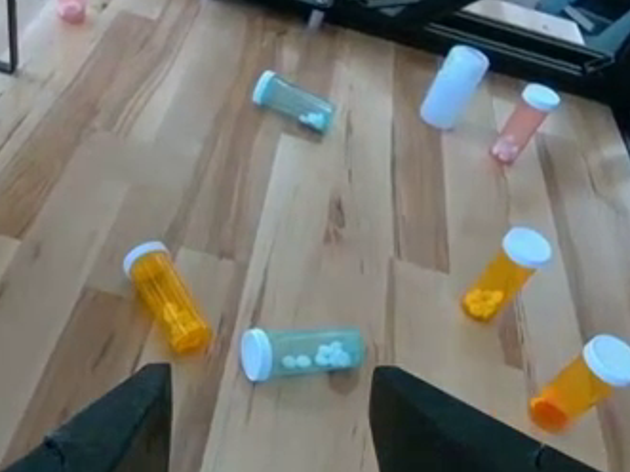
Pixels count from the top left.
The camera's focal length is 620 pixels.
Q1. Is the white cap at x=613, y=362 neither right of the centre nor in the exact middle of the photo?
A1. no

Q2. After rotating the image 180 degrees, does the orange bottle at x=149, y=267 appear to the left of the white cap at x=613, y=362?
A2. no

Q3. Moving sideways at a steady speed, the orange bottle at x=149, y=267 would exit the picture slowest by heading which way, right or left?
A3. right

